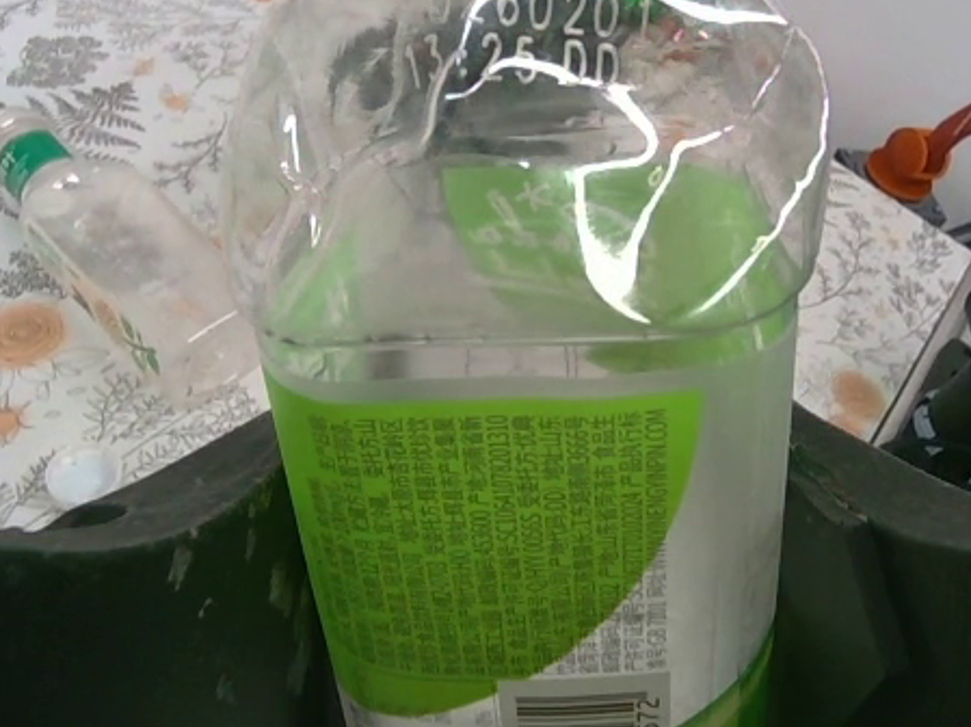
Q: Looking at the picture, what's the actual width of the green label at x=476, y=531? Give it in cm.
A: Something like 3 centimetres.
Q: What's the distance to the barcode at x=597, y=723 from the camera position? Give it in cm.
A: 8 centimetres, roughly.
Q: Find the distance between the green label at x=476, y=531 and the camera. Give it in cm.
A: The green label at x=476, y=531 sits about 7 centimetres away.
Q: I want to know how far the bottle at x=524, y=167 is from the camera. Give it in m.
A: Depth: 0.07 metres.
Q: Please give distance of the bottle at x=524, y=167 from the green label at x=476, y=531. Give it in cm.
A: I'd say 3 centimetres.
